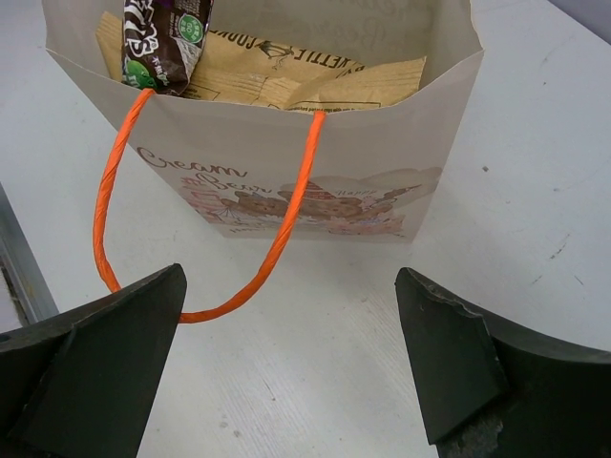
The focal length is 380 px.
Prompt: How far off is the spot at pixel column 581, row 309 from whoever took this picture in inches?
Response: 14.0 inches

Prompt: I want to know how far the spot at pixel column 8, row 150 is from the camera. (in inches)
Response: 19.9 inches

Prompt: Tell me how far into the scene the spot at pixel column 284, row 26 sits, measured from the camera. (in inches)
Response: 11.2 inches

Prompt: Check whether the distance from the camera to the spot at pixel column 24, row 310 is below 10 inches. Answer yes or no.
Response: no

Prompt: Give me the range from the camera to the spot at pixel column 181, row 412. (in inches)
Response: 14.8 inches

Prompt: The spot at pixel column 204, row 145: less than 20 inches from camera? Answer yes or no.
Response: yes

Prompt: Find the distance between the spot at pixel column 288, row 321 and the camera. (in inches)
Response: 15.3 inches

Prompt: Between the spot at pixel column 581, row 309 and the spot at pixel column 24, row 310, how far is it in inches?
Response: 23.7 inches

